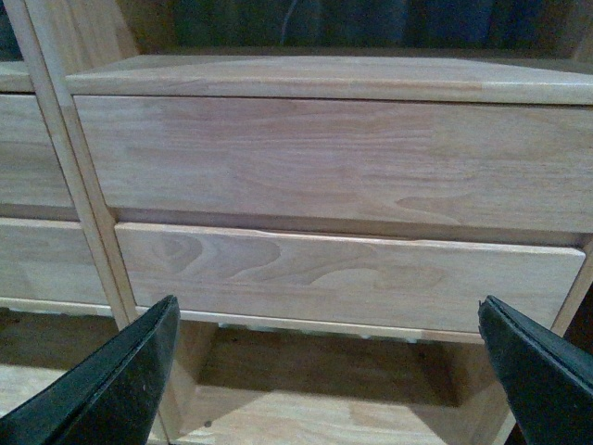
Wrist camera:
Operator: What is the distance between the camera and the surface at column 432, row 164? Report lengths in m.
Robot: 0.365 metres
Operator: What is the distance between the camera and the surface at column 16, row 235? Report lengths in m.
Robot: 0.482 metres
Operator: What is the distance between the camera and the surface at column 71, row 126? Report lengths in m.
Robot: 0.385 metres
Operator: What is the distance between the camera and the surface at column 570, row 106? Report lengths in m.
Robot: 0.324 metres
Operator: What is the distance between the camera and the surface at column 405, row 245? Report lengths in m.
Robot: 0.421 metres
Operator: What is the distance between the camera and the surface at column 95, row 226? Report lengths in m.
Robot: 0.455 metres
